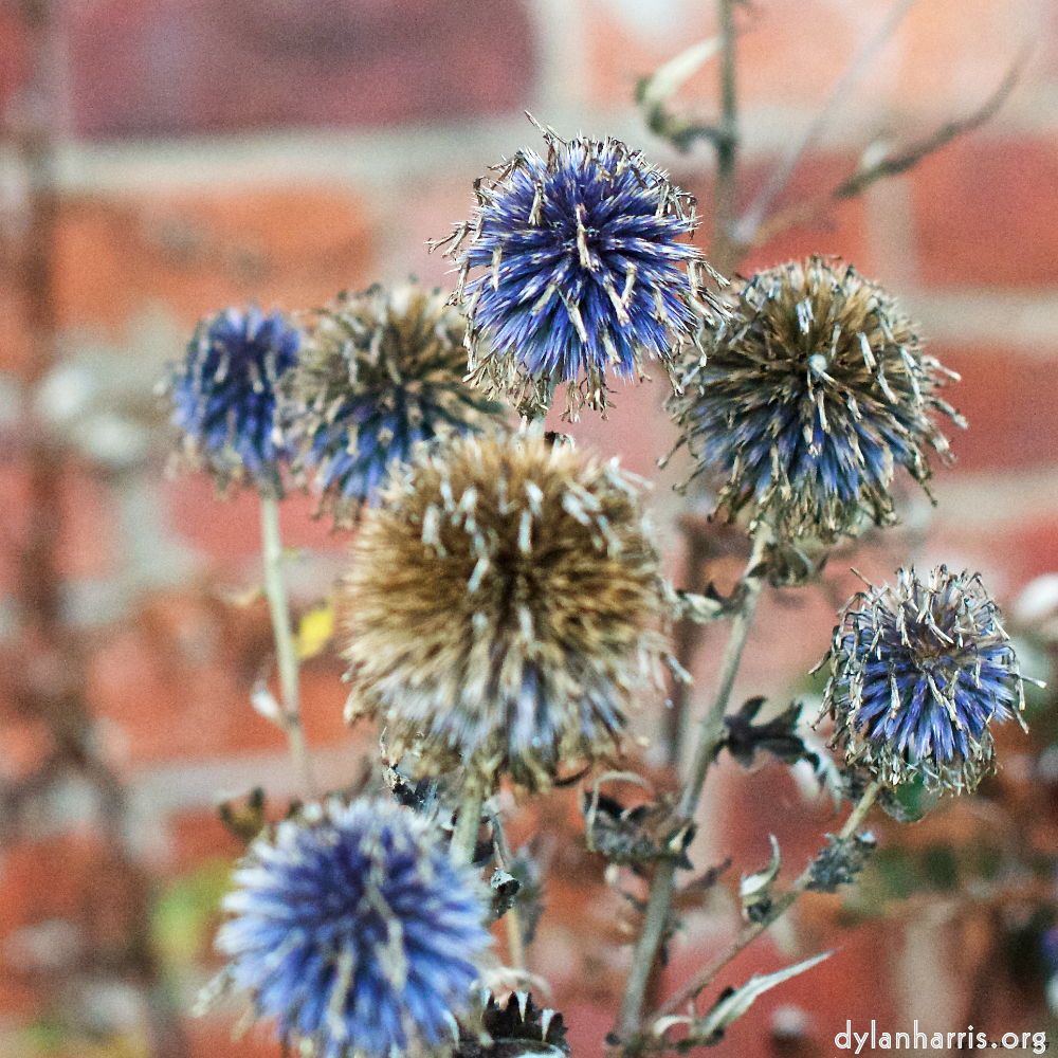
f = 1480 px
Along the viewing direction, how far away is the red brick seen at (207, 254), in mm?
Approximately 586 millimeters.
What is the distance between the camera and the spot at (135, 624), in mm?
The camera is 603 millimeters from the spot at (135, 624).
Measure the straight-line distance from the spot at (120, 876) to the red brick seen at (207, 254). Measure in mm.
Close to 255 millimeters.
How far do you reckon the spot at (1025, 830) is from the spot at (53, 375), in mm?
Estimated: 402 millimeters.
